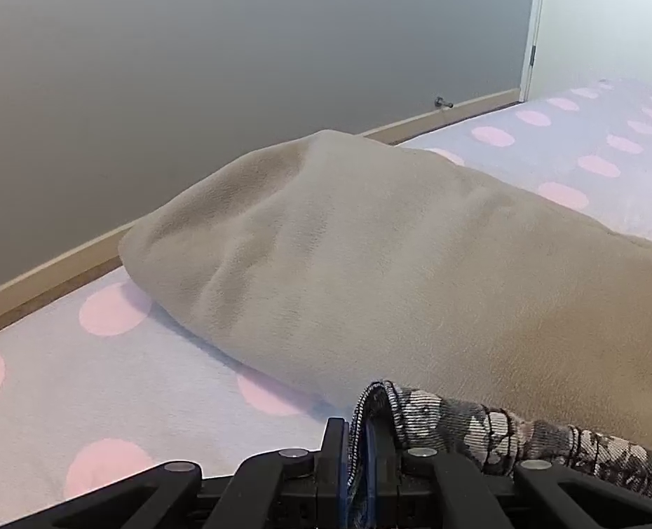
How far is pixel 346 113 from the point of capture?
5.950ft

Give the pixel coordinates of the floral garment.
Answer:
(533, 440)

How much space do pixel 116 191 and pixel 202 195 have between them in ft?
3.473

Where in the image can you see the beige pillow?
[428,272]

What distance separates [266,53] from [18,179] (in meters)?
0.798

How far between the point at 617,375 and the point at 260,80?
1443 millimetres

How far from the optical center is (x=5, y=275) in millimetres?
1259

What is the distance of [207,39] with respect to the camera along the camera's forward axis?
1.354 meters

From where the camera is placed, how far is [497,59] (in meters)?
2.204

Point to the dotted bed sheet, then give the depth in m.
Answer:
(29, 398), 0.365 m

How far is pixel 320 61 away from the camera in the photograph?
1.633m

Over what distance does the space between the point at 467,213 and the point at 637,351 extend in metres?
0.176

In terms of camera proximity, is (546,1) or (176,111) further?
(546,1)

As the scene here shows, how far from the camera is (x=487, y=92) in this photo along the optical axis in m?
2.288

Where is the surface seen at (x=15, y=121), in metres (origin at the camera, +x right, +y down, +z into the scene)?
(-0.772, -0.367, 1.105)

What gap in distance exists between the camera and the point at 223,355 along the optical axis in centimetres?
40.0

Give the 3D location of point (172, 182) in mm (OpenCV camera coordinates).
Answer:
(-456, -248, 1507)

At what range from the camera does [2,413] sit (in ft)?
1.155

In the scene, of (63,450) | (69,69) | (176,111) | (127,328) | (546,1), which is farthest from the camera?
(546,1)

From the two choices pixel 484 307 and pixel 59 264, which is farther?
pixel 59 264
